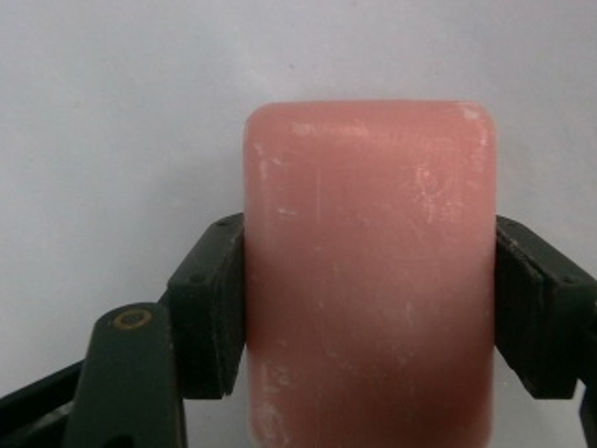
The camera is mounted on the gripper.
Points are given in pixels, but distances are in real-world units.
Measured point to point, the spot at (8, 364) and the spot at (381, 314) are 11 centimetres apart.
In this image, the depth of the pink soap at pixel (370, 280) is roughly 7 centimetres.
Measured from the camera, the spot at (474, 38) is 10 centimetres away.
